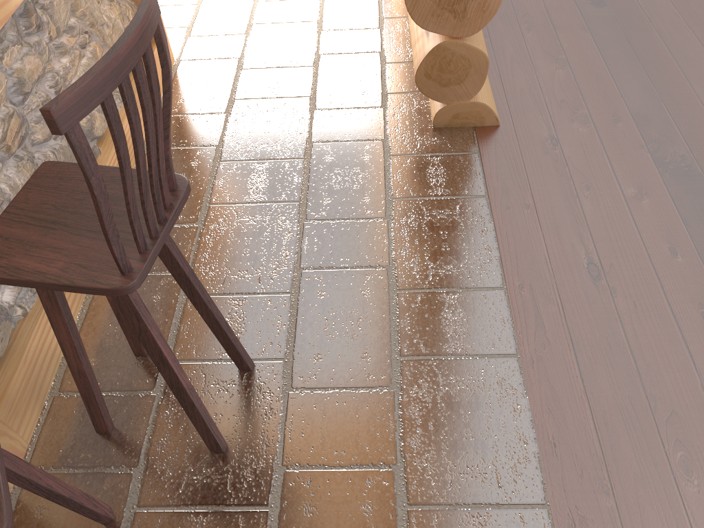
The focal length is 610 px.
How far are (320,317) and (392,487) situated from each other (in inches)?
27.2

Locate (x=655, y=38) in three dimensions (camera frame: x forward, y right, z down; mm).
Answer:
(3443, 1714, -1272)

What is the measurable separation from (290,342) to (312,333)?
0.28 feet

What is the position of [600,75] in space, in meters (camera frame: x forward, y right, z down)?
(3.24, 1.32, -1.00)

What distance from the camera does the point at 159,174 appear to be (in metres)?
1.37

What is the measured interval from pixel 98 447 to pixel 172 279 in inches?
28.1

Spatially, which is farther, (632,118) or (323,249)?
(632,118)

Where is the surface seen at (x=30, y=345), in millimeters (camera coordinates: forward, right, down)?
(2028, -1069, 271)

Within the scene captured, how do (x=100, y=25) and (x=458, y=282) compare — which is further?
(x=100, y=25)

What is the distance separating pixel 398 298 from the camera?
91.5 inches

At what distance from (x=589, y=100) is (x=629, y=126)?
26 cm

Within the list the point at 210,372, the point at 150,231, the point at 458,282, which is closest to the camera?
the point at 150,231

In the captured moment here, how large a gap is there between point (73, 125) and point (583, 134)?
2513 mm

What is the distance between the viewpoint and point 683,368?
206cm

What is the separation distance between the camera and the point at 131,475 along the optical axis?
6.28 feet

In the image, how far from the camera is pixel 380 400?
2041mm

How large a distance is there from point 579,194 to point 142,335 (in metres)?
1.93

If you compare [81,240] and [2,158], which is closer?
[81,240]

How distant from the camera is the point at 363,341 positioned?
86.7 inches

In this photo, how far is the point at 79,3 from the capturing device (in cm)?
252

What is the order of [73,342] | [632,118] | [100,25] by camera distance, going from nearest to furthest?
[73,342] → [100,25] → [632,118]

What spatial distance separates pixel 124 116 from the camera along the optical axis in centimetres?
285

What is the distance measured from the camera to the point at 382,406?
203 centimetres
